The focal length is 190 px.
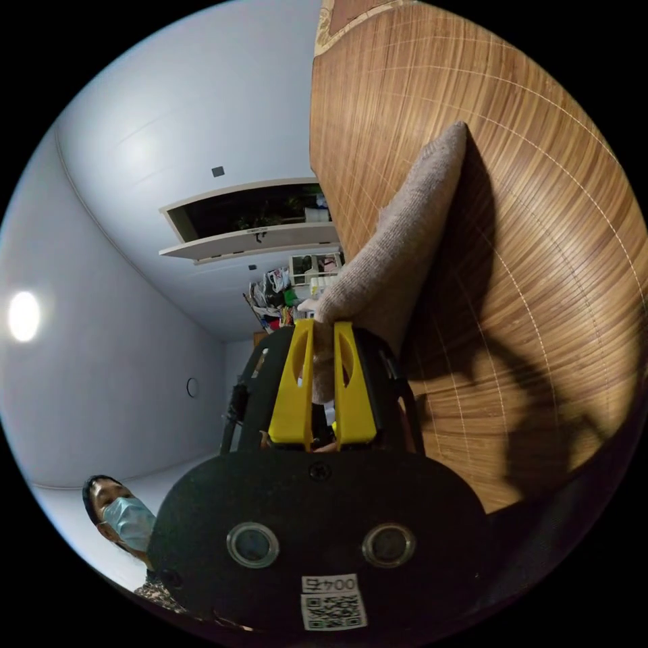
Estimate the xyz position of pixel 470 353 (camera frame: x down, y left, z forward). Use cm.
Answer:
(3.4, -19.5, 21.0)

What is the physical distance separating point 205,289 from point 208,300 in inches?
15.70

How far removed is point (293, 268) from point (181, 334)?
3480mm

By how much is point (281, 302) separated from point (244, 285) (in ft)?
3.210

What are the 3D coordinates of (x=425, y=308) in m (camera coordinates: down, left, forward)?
(-0.034, -0.167, 0.293)

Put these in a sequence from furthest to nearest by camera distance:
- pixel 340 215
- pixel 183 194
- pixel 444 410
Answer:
1. pixel 183 194
2. pixel 340 215
3. pixel 444 410

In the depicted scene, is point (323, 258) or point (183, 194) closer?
point (183, 194)

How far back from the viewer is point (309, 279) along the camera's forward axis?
296.7 cm

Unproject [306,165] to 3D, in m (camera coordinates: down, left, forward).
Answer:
(-1.805, 0.234, 1.635)

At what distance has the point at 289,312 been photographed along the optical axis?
3.158 metres

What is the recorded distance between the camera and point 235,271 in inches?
121.88

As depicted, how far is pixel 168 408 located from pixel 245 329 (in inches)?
121.05

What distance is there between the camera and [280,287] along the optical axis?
3025 mm

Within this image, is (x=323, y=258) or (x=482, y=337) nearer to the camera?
(x=482, y=337)

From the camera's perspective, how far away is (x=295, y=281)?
2991 mm

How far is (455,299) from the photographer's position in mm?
225

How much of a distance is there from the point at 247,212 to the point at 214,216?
0.628 m

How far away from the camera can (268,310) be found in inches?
134.50

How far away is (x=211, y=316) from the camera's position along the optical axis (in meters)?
4.425

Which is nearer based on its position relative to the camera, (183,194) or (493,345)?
(493,345)

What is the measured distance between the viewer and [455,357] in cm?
23.8

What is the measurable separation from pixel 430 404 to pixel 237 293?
4.095 metres

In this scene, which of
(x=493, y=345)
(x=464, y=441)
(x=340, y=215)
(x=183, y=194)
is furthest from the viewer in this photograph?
(x=183, y=194)
